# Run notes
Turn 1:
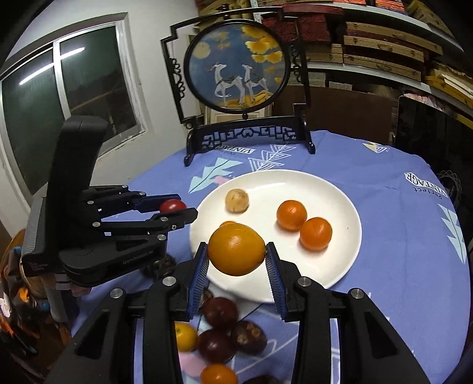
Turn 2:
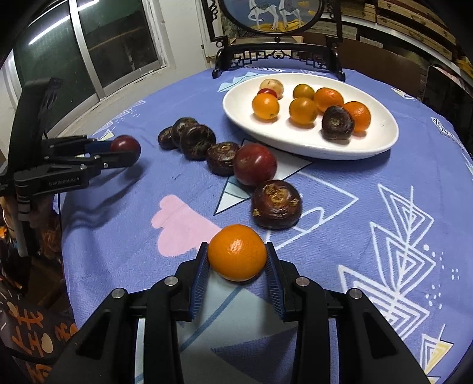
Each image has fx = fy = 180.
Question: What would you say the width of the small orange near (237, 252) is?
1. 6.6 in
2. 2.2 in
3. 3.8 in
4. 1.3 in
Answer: 4

